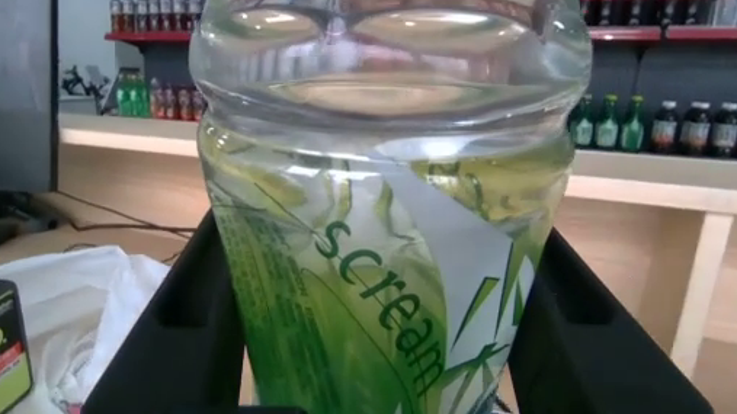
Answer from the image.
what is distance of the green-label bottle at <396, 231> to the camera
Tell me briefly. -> The depth of the green-label bottle at <396, 231> is 7.1cm.
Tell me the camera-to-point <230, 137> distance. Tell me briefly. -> Relative to the camera, point <230, 137> sits at a depth of 7.5cm.
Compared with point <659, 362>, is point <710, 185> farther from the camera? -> yes
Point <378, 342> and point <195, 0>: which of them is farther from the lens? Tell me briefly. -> Given point <378, 342> and point <195, 0>, the farther one from the lens is point <195, 0>.
